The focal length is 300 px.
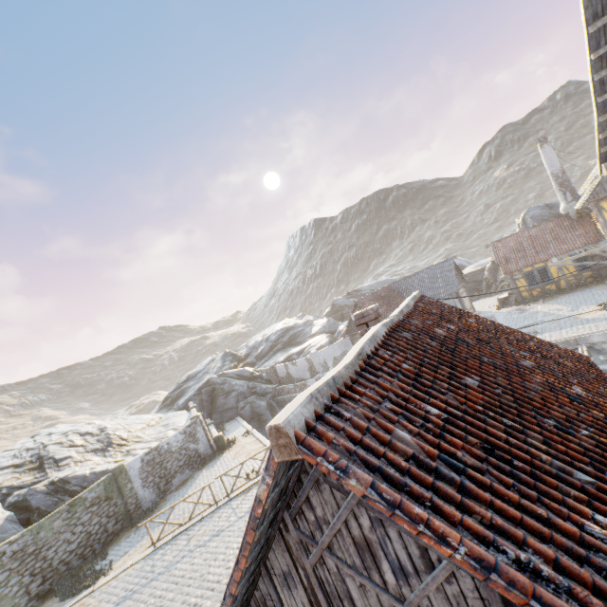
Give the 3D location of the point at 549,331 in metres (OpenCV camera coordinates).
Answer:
(14.61, 1.66, 18.02)

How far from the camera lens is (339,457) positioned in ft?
7.98

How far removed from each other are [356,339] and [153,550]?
22576mm

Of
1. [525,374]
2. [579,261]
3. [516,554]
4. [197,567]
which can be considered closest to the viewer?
[516,554]

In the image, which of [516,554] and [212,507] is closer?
[516,554]

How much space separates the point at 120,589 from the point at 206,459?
31.2 feet

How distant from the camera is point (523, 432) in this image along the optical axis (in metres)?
3.55

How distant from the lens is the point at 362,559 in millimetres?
3240

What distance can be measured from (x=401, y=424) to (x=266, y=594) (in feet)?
10.7

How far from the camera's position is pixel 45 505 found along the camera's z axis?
54.5ft

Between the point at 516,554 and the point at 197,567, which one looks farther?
the point at 197,567

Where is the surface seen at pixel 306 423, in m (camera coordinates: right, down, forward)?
(0.03, 1.07, 2.71)

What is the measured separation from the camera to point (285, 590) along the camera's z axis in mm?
3920

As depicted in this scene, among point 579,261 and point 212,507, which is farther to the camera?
point 579,261

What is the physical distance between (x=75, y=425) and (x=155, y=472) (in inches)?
631

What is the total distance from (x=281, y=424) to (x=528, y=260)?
99.1 feet

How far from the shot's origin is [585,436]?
3885mm

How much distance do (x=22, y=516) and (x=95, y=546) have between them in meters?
4.74

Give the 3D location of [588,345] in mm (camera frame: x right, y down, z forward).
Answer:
(14555, 2155, 15500)

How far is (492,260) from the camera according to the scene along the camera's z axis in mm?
35719

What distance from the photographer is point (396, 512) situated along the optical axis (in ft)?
7.16

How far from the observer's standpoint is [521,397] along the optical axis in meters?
4.34

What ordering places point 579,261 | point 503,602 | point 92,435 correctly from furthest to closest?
point 92,435
point 579,261
point 503,602
